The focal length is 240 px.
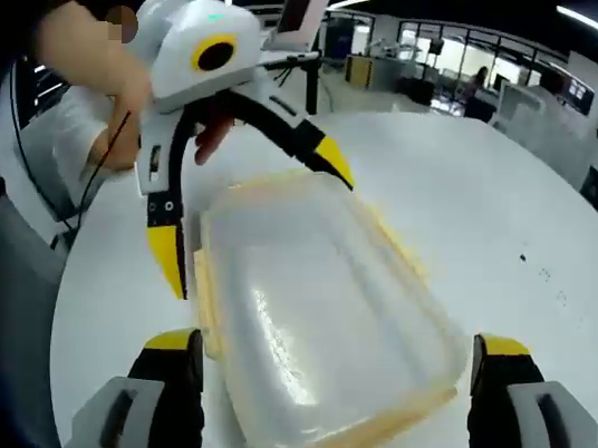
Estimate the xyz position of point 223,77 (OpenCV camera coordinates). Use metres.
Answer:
(-0.054, -0.099, 0.133)

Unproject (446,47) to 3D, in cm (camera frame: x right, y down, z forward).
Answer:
(275.7, -362.7, 303.3)

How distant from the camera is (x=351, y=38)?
392.4cm

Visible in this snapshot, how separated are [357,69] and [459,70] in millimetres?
2093

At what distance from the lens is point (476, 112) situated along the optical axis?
9.317ft

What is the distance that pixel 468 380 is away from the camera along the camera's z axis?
11.3 centimetres

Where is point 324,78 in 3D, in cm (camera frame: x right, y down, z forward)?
(43.4, -310.3, 434.3)

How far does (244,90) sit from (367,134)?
1.098 feet

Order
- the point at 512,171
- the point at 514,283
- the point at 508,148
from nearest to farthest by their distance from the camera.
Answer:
the point at 514,283
the point at 512,171
the point at 508,148

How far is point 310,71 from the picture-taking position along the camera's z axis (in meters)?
0.595

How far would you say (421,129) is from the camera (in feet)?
1.567

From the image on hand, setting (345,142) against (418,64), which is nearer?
(345,142)

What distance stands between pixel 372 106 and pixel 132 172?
11.363 feet

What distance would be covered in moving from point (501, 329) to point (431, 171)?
265 mm

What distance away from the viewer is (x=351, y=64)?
150.97 inches

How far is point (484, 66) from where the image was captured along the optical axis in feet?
8.997

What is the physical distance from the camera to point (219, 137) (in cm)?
20.5

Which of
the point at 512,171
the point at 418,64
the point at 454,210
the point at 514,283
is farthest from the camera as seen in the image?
the point at 418,64

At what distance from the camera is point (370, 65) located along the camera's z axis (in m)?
3.522

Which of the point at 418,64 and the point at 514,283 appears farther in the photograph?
the point at 418,64

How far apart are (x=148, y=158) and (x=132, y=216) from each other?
198 millimetres

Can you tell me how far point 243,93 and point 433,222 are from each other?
0.772 ft

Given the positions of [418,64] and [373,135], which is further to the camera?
[418,64]
